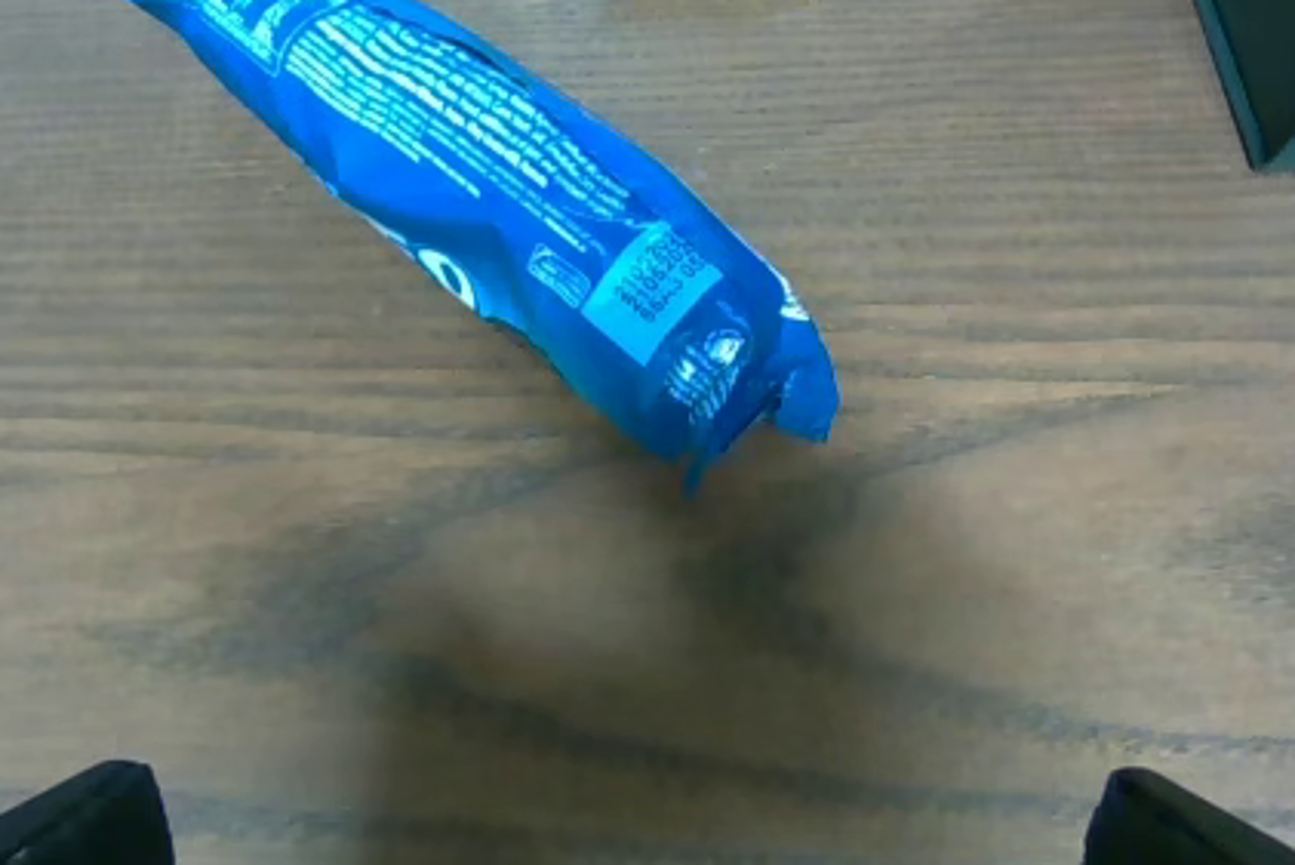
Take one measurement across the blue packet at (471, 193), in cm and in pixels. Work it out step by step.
Actual size ~ 4.5 cm
Edges: (419, 259), (556, 89)
Size in pixels = sqrt((556 - 419)**2 + (259 - 89)**2) = 218 px
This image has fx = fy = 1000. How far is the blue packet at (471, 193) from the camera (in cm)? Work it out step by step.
Depth = focal length * actual size / size in pixels = 1000 * 4.5 / 218 = 20.6 cm
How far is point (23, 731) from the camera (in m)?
0.196
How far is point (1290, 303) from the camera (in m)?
0.223
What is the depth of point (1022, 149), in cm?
24.0
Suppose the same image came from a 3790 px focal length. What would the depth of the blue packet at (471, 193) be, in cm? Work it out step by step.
Depth = focal length * actual size / size in pixels = 3790 * 4.5 / 218 = 78.2 cm
